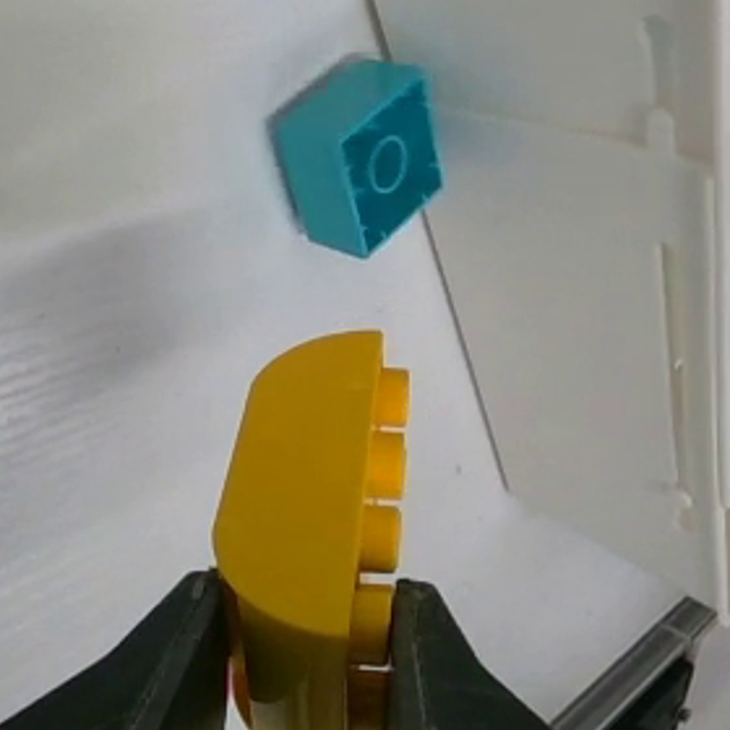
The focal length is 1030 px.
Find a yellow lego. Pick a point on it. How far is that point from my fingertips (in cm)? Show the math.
Where the fingertips would meet: pixel (286, 604), depth ≈ 14.9 cm
Yellow lego: pixel (308, 533), depth ≈ 13.7 cm
Forward = object depth - fingertip depth = 13.7 - 14.9 = -1.2 cm
Right of the fingertips ≈ 0.3 cm
Down from the fingertips ≈ -1.1 cm
Straight-line distance = √(forward² + right² + down²) = √((-1.2)² + 0.3² + (-1.1)²) = 1.7 cm
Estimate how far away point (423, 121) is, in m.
0.234
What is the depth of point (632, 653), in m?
0.603
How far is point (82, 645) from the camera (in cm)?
24.8
